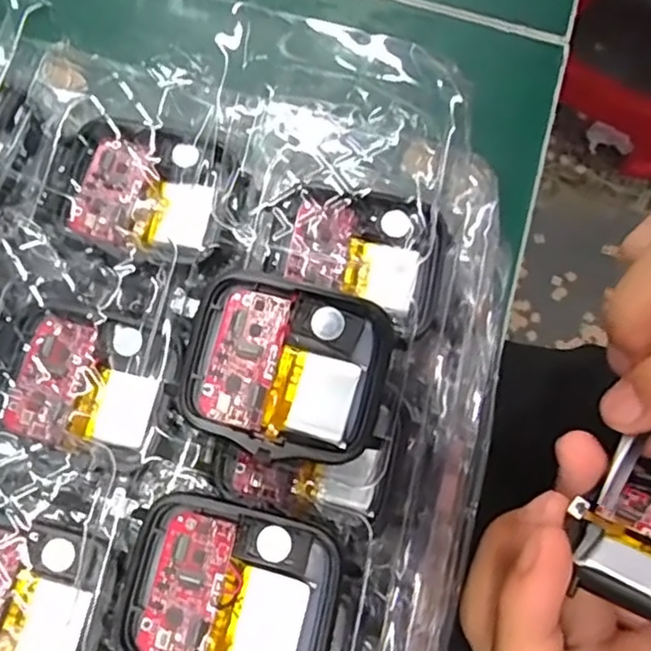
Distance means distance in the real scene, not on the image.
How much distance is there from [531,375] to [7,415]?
344mm

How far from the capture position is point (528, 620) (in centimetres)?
16.3

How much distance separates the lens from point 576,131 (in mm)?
1212

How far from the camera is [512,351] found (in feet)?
1.399

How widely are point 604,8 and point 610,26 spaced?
3.9cm

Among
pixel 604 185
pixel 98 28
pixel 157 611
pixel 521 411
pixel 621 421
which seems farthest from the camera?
pixel 604 185

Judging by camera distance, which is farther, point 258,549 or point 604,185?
point 604,185

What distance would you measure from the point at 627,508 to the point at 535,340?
0.898 m

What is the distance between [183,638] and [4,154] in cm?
12.3

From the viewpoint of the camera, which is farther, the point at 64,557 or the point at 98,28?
the point at 98,28

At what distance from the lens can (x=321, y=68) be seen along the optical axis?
161 millimetres

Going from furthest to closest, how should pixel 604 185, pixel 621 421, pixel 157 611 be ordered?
1. pixel 604 185
2. pixel 621 421
3. pixel 157 611

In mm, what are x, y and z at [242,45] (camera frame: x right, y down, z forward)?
(-21, -68, 160)

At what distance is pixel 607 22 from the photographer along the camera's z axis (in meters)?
1.183

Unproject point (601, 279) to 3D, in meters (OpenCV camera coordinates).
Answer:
(0.441, -0.071, 1.100)

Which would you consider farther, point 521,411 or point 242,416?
point 521,411

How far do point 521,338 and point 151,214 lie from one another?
95.6 cm

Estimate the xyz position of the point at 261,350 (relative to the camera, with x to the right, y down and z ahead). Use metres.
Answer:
(-0.015, 0.006, 0.142)

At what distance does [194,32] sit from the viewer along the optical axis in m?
0.159

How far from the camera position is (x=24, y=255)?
0.152 metres

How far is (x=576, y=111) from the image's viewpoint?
3.790 ft

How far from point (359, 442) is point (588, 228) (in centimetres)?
109.7

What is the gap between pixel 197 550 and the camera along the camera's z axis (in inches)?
5.22
